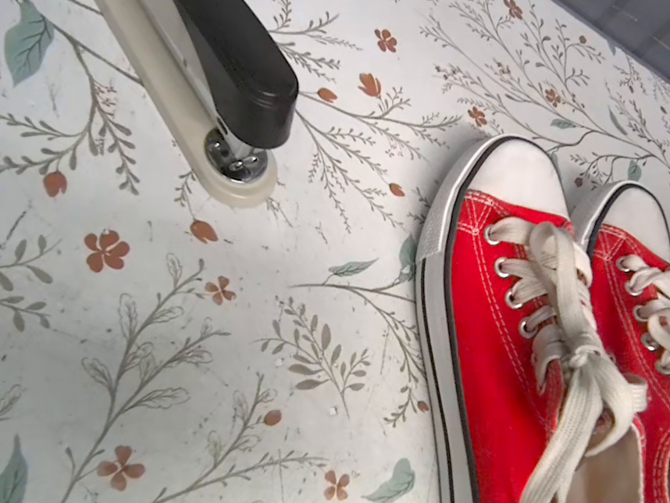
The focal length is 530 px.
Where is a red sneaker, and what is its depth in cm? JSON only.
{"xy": [526, 383], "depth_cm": 24.3}
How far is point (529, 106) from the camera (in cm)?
38.4
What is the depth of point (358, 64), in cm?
31.1
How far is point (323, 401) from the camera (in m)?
0.235
